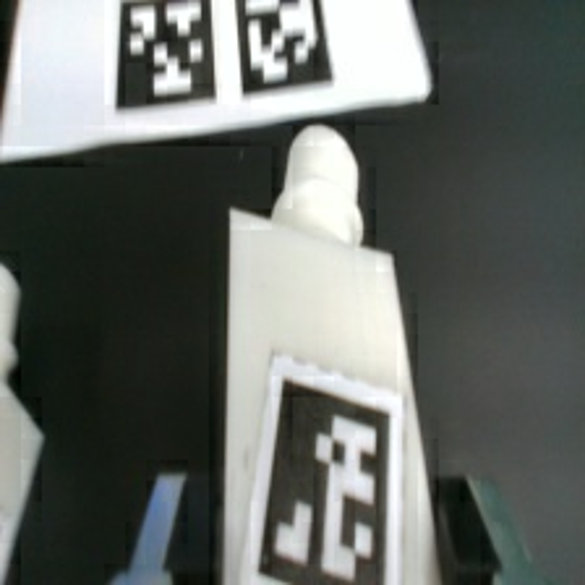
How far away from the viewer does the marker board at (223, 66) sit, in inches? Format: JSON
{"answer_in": 8.5}
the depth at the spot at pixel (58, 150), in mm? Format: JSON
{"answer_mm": 195}
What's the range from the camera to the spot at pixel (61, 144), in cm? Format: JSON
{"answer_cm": 19.6}
